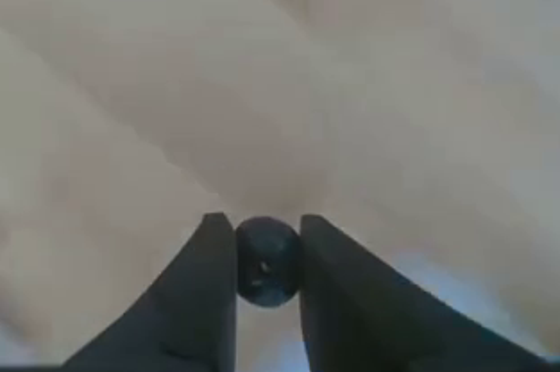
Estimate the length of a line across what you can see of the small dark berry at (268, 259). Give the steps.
Physical size ≈ 1.5 cm
Endpoints: (268, 217), (268, 306)
Size in pixels = 306 − 217 = 89 px
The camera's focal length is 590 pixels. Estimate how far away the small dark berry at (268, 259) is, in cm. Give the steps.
Distance = focal length × physical size / size in pixels = 590 × 1.5 / 89 = 9.9 cm
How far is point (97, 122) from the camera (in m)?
0.294
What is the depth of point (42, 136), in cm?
29.8
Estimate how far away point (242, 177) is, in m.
0.294
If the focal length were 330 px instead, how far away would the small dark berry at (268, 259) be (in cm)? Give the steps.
Distance = focal length × physical size / size in pixels = 330 × 1.5 / 89 = 5.6 cm
